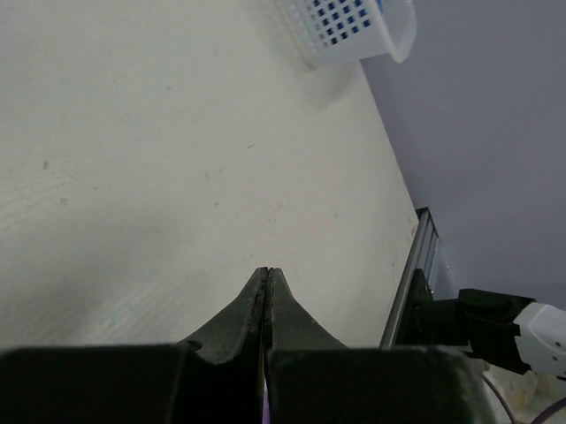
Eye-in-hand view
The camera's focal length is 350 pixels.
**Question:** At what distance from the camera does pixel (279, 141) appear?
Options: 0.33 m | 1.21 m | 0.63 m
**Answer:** 0.33 m

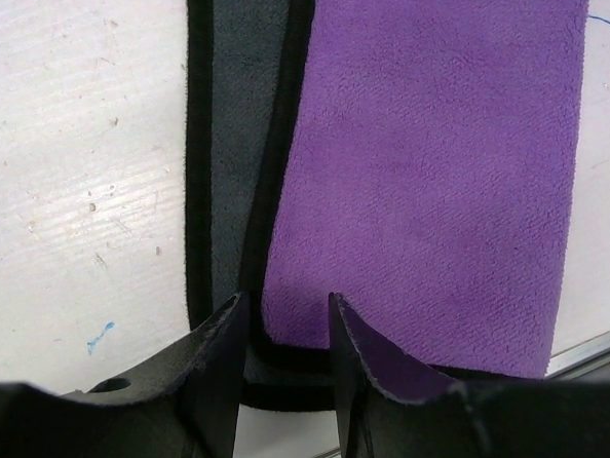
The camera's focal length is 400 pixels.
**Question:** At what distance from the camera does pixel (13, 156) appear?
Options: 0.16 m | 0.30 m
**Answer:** 0.16 m

